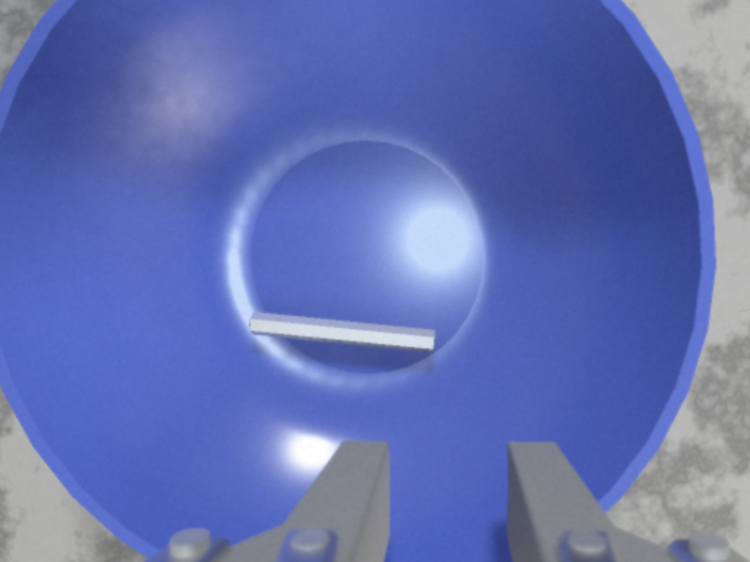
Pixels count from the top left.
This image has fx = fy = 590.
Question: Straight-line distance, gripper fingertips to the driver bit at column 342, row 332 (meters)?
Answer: It's 0.056 m.

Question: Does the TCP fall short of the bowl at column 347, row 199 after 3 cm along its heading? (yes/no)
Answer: Yes.

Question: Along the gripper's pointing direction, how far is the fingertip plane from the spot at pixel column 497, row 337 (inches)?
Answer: Close to 1.8 in.

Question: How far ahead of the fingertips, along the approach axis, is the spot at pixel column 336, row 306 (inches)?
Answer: Looks like 1.8 in.

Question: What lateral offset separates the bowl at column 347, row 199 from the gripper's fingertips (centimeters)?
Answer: That's 2.8 cm left.

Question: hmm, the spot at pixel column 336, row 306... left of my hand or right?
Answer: Left, that's it.

